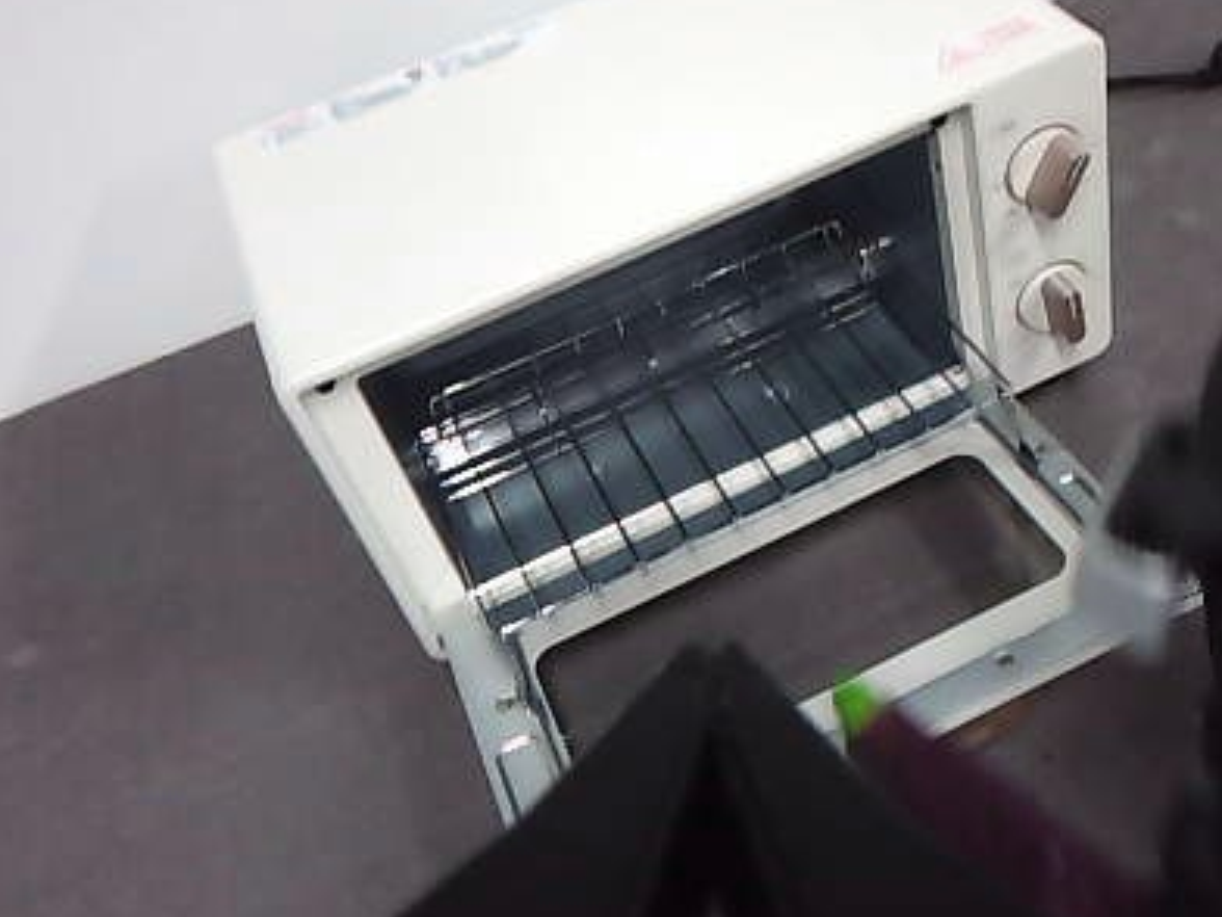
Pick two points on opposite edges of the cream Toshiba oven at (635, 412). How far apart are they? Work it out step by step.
True size ≈ 35.6 cm
Opposite edges: (352, 524), (1107, 228)
Size in pixels = √((1107 − 352)² + (524 − 228)²) = 811 px
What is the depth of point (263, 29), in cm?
82.5
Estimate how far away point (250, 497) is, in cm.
80.5
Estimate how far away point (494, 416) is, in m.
0.741
